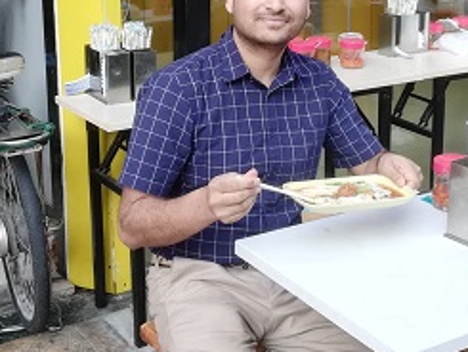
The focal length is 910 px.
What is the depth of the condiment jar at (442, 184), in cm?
206.2
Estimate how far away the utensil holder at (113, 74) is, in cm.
300.6
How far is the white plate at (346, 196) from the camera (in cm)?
183.1
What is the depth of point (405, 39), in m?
3.730
